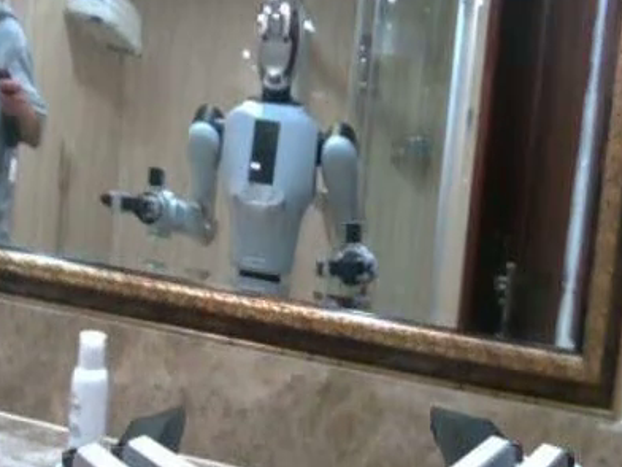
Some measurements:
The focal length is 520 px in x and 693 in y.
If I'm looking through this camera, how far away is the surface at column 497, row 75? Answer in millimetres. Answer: 1768 mm.
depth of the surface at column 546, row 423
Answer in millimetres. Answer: 661 mm.
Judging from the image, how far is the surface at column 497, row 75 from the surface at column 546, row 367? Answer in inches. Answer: 50.2 in.
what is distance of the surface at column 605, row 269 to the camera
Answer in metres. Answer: 0.664 m.
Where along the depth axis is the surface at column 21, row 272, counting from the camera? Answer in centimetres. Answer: 69.6 cm.
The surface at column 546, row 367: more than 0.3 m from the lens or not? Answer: Yep.
